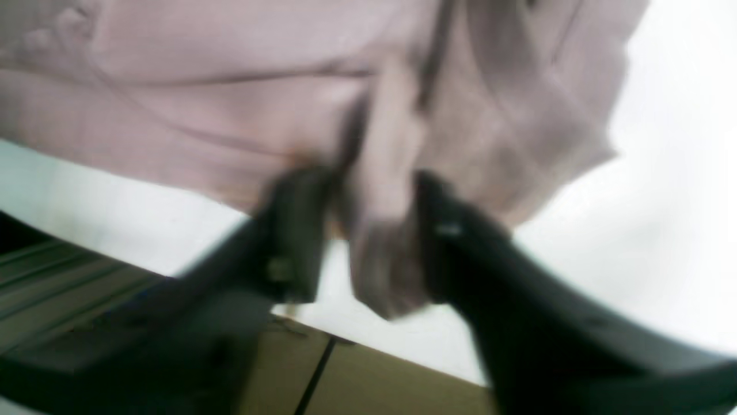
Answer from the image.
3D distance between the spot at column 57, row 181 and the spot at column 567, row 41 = 0.275 m
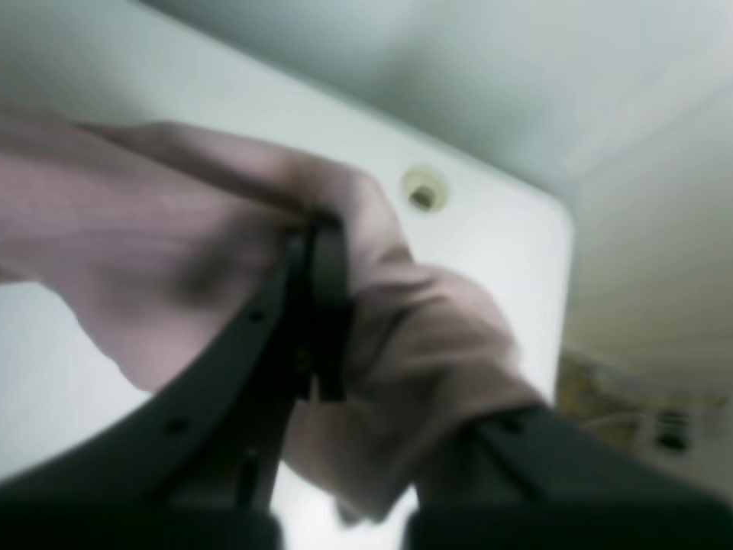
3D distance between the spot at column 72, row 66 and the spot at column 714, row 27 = 0.612 m
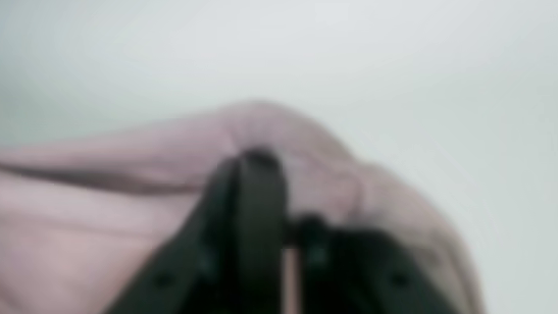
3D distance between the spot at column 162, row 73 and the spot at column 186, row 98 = 0.037 m
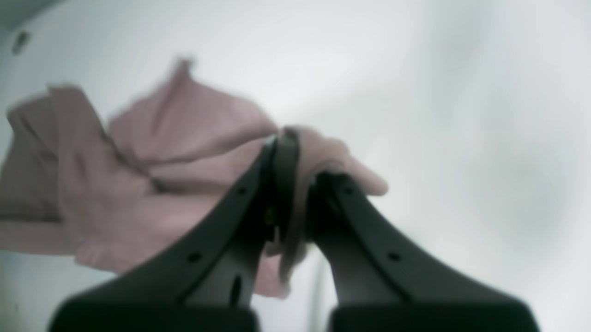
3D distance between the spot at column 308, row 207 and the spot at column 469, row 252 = 0.167 m
